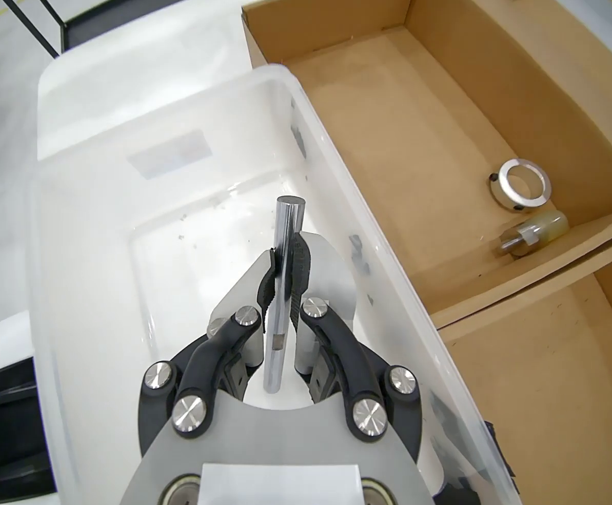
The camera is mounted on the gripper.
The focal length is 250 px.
What depth does the camera see the rod located at (285, 225) at?
~11.5 cm
Give me the depth of the box located at (463, 44).
~25.2 cm
depth of the surface at (104, 170)
~17.6 cm
Say whether the surface at (419, 327) is located less than 20 cm from the camera that shot this.
Yes
Please report the distance between the lens and the surface at (258, 167).
~24.9 cm
distance camera the surface at (539, 423)
~18.7 cm
Work out how far the surface at (433, 393) is from the camera's viewpoint.
~13.4 cm
